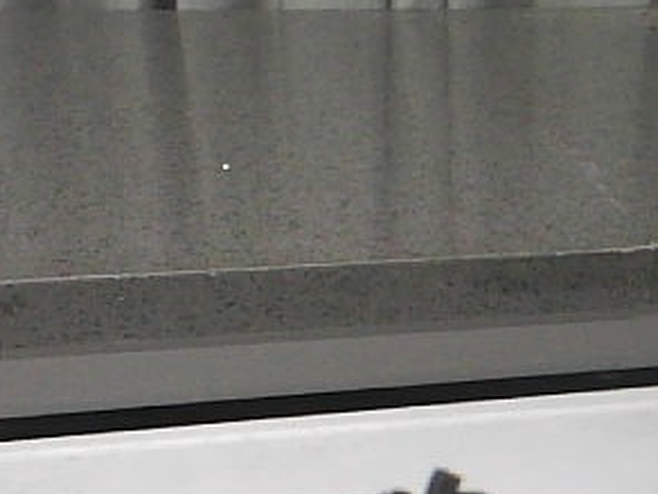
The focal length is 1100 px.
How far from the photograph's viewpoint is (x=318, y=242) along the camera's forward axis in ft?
2.01

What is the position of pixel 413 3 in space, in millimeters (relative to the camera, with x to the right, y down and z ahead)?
(89, -254, 1171)

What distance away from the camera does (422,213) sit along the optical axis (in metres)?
0.65

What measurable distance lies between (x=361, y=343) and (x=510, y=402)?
0.321 ft

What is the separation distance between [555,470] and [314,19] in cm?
65.2

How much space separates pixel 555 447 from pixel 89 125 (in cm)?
40.4

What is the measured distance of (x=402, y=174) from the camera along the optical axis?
2.335 feet

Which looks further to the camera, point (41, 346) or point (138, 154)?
point (138, 154)

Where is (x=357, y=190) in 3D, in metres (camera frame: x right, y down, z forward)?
(0.018, -0.035, 0.687)

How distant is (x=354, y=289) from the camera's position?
59.4 centimetres

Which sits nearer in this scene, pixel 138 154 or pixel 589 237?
pixel 589 237

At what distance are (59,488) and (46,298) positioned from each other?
9.6 cm

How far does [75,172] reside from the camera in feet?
2.33

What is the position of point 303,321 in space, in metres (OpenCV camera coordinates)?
(-0.014, 0.040, 0.599)

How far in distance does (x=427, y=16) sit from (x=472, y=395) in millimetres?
585

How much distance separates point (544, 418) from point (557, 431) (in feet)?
0.05

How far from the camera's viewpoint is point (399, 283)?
1.957ft

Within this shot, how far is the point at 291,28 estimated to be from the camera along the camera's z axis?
108.1 cm

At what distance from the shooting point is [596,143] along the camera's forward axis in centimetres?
77.1

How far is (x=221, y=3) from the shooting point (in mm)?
1168
